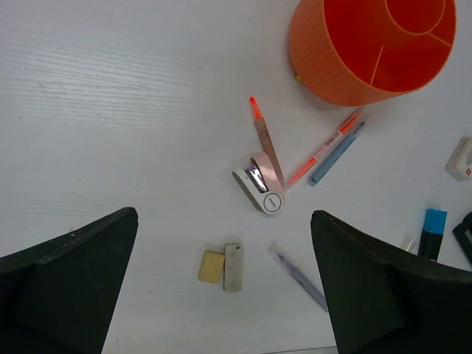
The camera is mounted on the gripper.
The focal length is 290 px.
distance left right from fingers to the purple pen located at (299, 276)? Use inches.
3.3 inches to the right
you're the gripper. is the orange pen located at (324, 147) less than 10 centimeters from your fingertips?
nope
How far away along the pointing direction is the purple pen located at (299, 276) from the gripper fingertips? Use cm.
4.9 centimeters
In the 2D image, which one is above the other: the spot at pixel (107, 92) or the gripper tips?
the spot at pixel (107, 92)
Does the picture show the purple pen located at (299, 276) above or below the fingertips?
below
